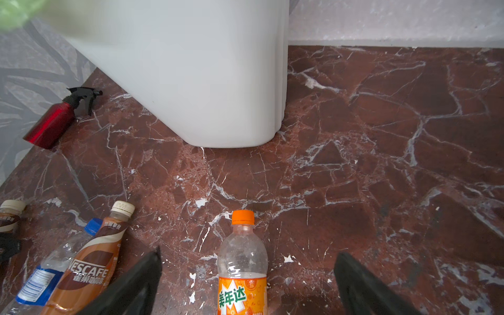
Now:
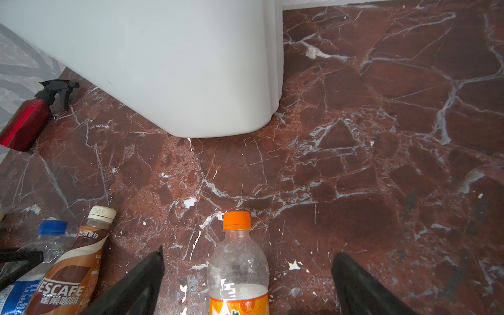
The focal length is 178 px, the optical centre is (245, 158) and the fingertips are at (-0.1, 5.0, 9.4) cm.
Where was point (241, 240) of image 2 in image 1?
[245, 235]
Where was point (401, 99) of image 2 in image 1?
[380, 127]
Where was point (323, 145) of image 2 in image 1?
[316, 161]
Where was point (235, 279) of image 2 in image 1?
[239, 267]
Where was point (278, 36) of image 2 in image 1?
[284, 67]
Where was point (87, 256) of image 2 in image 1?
[111, 244]
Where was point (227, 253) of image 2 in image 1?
[232, 246]
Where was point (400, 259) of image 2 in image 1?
[374, 256]
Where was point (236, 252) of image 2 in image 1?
[240, 246]
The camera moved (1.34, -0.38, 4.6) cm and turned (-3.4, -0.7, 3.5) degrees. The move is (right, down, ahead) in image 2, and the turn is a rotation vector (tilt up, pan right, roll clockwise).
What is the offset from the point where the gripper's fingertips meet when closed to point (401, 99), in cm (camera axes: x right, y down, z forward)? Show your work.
Match in image 1: (380, 127)
Lens distortion: small
Without the rotation = (380, 127) rotated by (3.4, 0.7, -3.5) degrees = (383, 107)
Shift in x = 383 - 401 = -18 px
Pixels from centre = 383 - 245 = 138 px
Depth = (focal length * move right - pixels from centre * move ahead) / shift = (178 * 1.34 - 138 * 4.6) / (-18) = (238.52 - 634.8) / (-18) = -396.28 / (-18) = 22.0 cm
Right of the camera ≈ 19.4 cm
Down from the camera ≈ -6.9 cm
From the fingertips = (right, down, depth) - fingertips = (19.4, -6.9, 22.0) - (-0.1, 5.0, 9.4) = (19.5, -11.9, 12.6) cm
Between the fingers? no
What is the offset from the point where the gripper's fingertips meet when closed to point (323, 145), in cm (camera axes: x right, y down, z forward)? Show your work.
Match in image 1: (316, 161)
Lens distortion: small
Without the rotation = (316, 161) rotated by (3.4, 0.7, -3.5) degrees = (318, 146)
Shift in x = 318 - 323 = -5 px, too small to triangulate
Estimated depth ≈ 23.4 cm
Right of the camera = (x - centre x) * depth / focal length = (323 - 245) * 23.4 / 178 = 10.3 cm
Down from the camera = (y - centre y) * depth / focal length = (145 - 158) * 23.4 / 178 = -1.7 cm
From the fingertips = (right, down, depth) - fingertips = (10.3, -1.7, 23.4) - (-0.1, 5.0, 9.4) = (10.4, -6.7, 14.0) cm
Between the fingers? no
